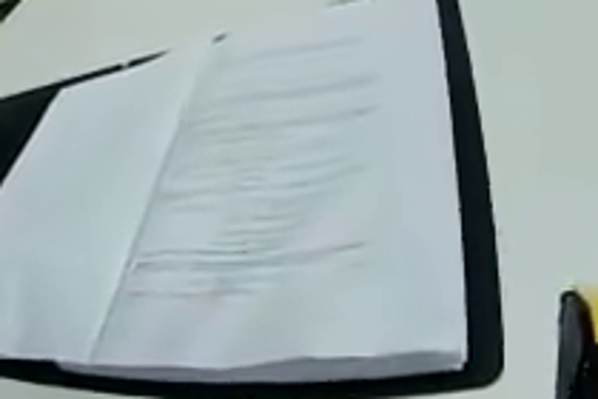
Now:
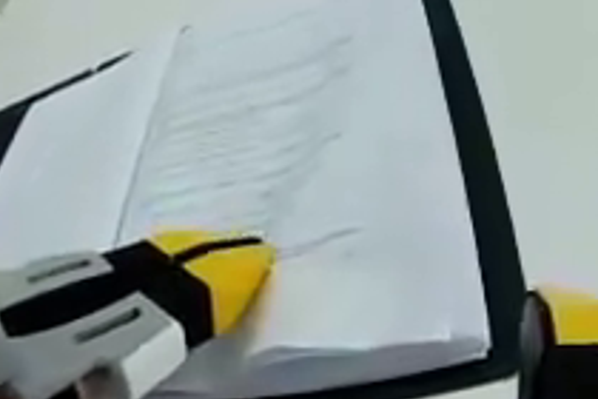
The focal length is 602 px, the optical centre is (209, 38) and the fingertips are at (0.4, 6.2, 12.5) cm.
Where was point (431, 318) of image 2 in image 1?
[421, 330]
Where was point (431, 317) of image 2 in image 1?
[421, 329]
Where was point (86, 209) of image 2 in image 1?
[110, 196]
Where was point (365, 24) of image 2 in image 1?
[388, 58]
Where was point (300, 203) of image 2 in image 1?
[312, 215]
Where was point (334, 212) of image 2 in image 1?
[343, 226]
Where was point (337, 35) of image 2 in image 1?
[361, 66]
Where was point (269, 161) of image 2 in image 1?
[286, 173]
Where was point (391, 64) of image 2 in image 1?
[407, 97]
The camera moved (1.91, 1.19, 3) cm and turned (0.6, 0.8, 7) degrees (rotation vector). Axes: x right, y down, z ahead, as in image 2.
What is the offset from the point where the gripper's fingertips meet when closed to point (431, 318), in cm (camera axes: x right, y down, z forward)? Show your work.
Match in image 1: (421, 330)
Lens distortion: too large to triangulate
Depth ~ 18.3 cm
Right of the camera ~ 7.7 cm
Down from the camera ~ 9.7 cm
From the fingertips = (right, down, depth) - fingertips = (7.7, 9.7, 18.3) - (0.4, 6.2, 12.5) = (7.3, 3.5, 5.8) cm
Would the fingertips close on that exact spot? no
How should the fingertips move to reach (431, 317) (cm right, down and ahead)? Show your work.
Match in image 1: (421, 329)
Lens distortion: too large to triangulate
Depth ~ 18.4 cm
Right of the camera ~ 7.8 cm
Down from the camera ~ 9.7 cm
From the fingertips = (right, down, depth) - fingertips = (7.8, 9.7, 18.4) - (0.4, 6.2, 12.5) = (7.4, 3.5, 5.9) cm
Would the fingertips close on that exact spot? no
